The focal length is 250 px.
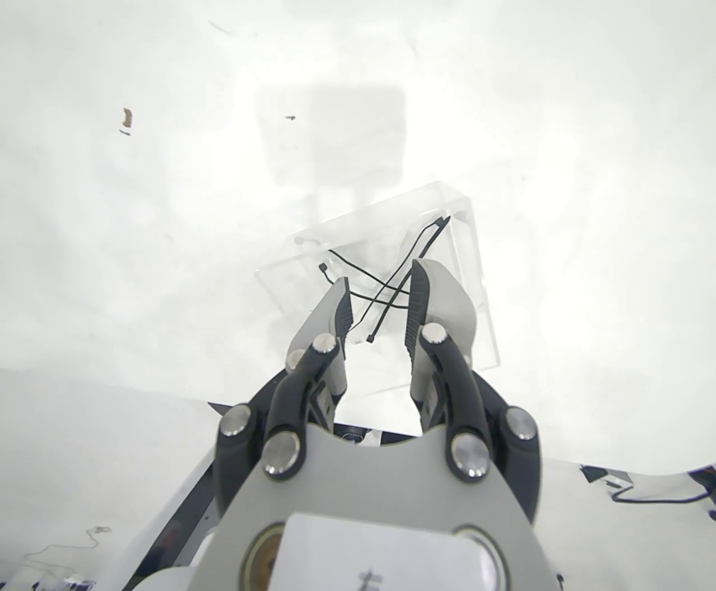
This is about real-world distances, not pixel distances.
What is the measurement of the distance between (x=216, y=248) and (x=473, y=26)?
0.551 ft

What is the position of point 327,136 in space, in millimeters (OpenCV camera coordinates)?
(-25, -68, 121)

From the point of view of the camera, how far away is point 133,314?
6.91 inches

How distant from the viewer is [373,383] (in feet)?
0.677

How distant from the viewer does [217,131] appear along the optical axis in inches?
4.78

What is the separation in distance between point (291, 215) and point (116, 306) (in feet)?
0.481

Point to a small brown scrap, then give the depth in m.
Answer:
[127, 117], 0.119 m

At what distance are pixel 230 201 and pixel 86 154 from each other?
7.1 cm

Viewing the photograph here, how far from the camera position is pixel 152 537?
12.30 inches

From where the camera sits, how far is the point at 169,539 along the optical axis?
0.330 metres

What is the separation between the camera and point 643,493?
1.607 meters

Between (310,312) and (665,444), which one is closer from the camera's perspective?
(310,312)

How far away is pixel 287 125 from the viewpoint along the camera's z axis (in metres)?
0.119

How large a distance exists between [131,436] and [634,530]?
3442mm

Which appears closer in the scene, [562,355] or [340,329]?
[340,329]

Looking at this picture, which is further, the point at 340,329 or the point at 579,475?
the point at 579,475

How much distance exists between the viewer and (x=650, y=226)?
0.453 feet

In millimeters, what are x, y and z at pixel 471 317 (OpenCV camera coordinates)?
(34, 15, 91)

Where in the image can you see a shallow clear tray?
(481, 314)
